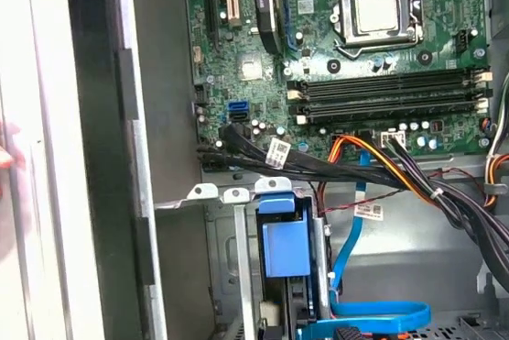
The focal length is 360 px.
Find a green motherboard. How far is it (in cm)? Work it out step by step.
Position in the image: (330, 82)
Edges: (192, 68), (487, 68)
Size in the image = 487 − 192 = 295 px
Real size ≈ 24.4 cm
Distance from the camera = focal length × real size / size in the image = 360 × 24.4 / 295 = 29.8 cm
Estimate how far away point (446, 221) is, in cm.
32.5
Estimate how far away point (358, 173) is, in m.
0.255
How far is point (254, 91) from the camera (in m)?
0.311
